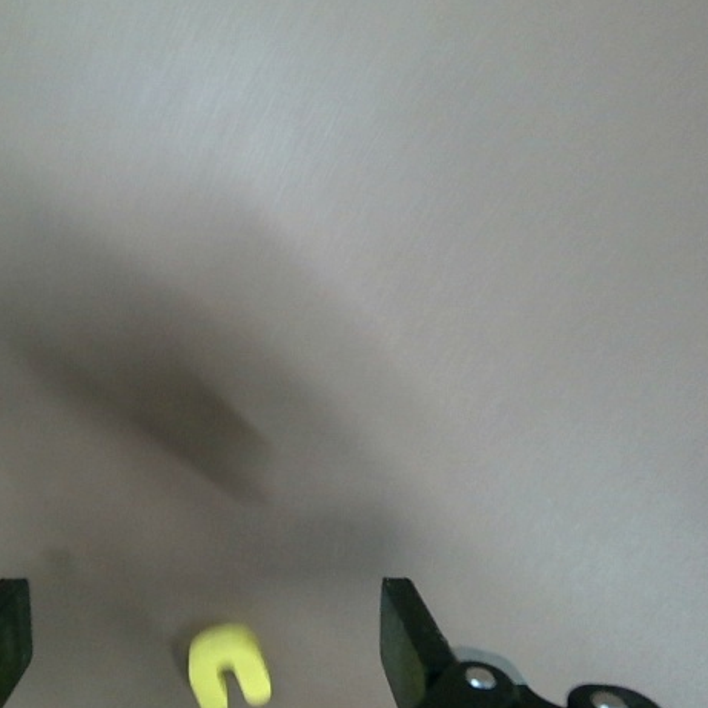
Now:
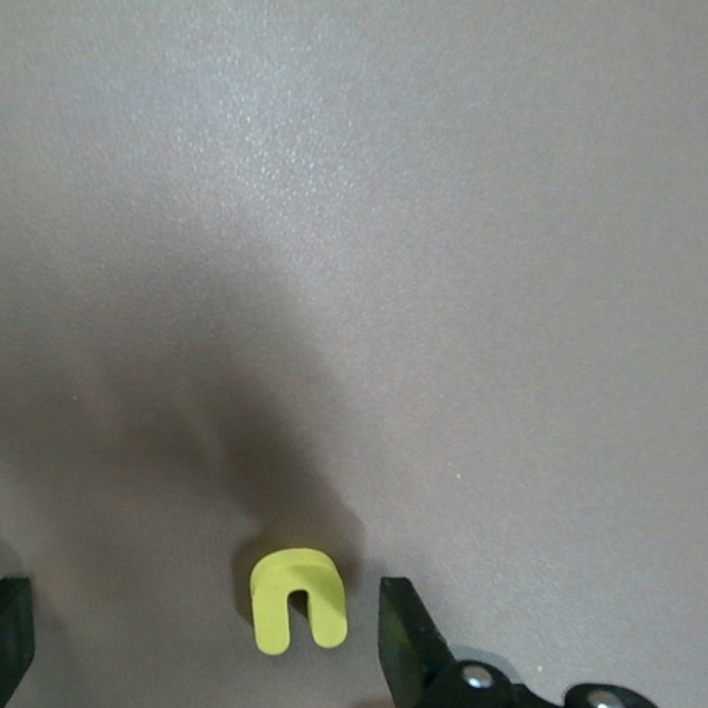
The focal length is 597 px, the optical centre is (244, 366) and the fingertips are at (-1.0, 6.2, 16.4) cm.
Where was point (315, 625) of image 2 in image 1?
[245, 690]
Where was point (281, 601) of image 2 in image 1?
[210, 673]
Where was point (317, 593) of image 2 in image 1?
[244, 667]
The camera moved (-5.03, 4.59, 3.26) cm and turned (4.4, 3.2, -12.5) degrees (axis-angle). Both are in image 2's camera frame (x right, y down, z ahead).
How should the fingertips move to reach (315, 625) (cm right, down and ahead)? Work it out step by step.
In image 1: (245, 690)
Lens distortion: small
With the camera's turn undone = (245, 690) rotated by (-4.4, -3.2, 12.5) degrees = (132, 742)
Disparity in x = 132 - 315 = -183 px
Pixels from centre = 132 - 244 = -112 px
Depth = (focal length * move right - pixels from centre * move ahead) / disparity = (597 * (-5.03) - (-112) * 3.26) / (-183) = (-3002.91 - (-365.12)) / (-183) = -2637.79 / (-183) = 14.4 cm
Right of the camera = (x - centre x) * depth / focal length = (315 - 244) * 14.4 / 597 = 1.7 cm
Down from the camera = (y - centre y) * depth / focal length = (625 - 366) * 14.4 / 597 = 6.2 cm
Offset = (right, down, depth) - fingertips = (1.7, 6.2, 14.4) - (-1.0, 6.2, 16.4) = (2.7, 0.0, -2.0) cm
Would the fingertips close on that exact spot? maybe
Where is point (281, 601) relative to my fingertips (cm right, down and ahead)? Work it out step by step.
In image 1: (210, 673)
Lens distortion: small
With the camera's turn undone = (210, 673) rotated by (-4.4, -3.2, 12.5) degrees = (100, 717)
Disparity in x = 100 - 281 = -181 px
Pixels from centre = 100 - 244 = -144 px
Depth = (focal length * move right - pixels from centre * move ahead) / disparity = (597 * (-5.03) - (-144) * 3.26) / (-181) = (-3002.91 - (-469.44)) / (-181) = -2533.47 / (-181) = 14.0 cm
Right of the camera = (x - centre x) * depth / focal length = (281 - 244) * 14.0 / 597 = 0.9 cm
Down from the camera = (y - centre y) * depth / focal length = (601 - 366) * 14.0 / 597 = 5.5 cm
Offset = (right, down, depth) - fingertips = (0.9, 5.5, 14.0) - (-1.0, 6.2, 16.4) = (1.9, -0.7, -2.4) cm
Would the fingertips close on that exact spot? yes
